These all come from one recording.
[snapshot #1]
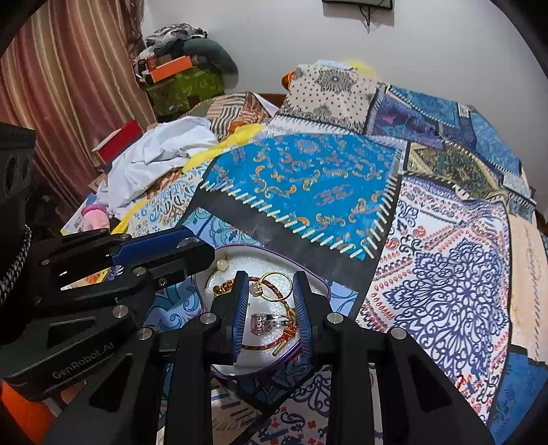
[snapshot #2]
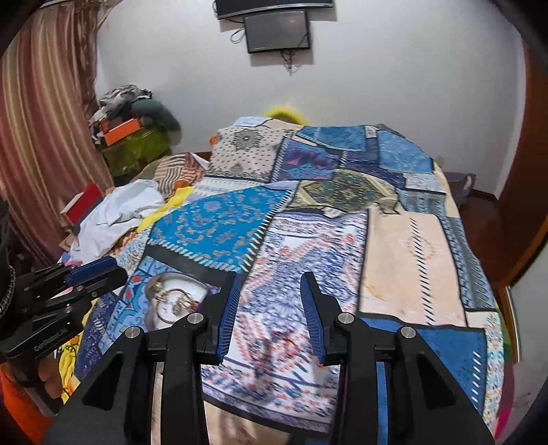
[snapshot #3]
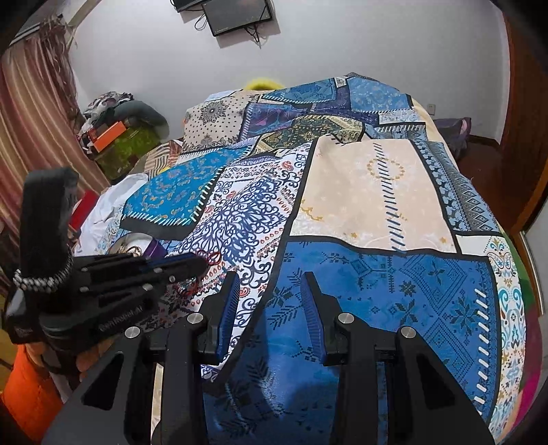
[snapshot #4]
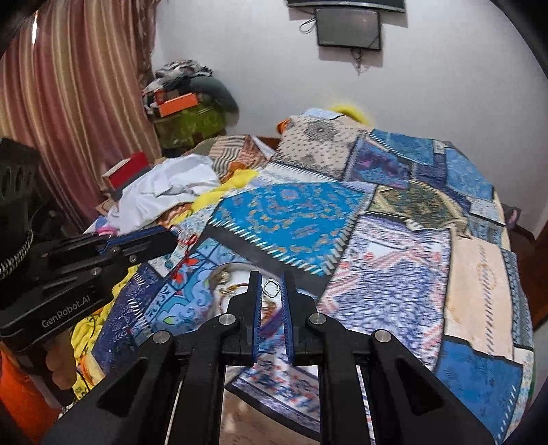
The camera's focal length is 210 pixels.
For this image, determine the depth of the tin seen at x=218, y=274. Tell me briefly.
Roughly 25.5 centimetres.

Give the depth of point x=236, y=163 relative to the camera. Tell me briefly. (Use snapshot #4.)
Around 94.4 centimetres.

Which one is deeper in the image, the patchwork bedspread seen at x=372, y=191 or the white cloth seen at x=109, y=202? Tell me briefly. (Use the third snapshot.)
The white cloth, by depth.

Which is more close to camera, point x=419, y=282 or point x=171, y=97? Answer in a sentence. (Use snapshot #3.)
It's point x=419, y=282.

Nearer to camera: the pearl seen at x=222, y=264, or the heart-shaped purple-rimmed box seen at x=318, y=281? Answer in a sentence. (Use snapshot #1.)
That would be the heart-shaped purple-rimmed box.

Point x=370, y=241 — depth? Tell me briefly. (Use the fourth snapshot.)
Estimated at 29.4 centimetres.

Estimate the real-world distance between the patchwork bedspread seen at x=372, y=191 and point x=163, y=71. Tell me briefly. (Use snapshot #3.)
About 174.4 centimetres apart.

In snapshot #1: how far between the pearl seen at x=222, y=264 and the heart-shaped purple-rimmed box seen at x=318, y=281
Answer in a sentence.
The distance is about 7.7 centimetres.

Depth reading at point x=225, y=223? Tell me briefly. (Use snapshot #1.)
Roughly 21.1 centimetres from the viewpoint.

